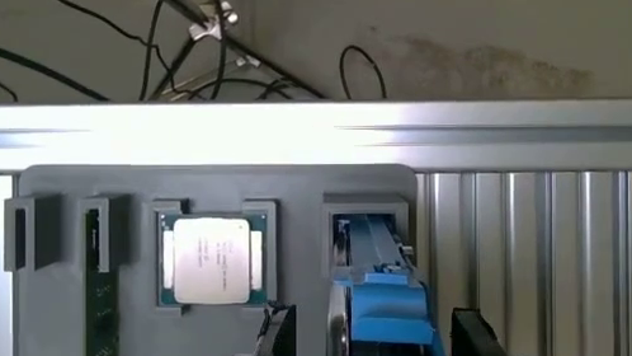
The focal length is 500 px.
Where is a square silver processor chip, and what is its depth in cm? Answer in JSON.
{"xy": [213, 272], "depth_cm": 24.4}
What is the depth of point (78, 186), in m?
0.260
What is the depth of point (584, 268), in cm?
26.2
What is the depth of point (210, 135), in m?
0.265
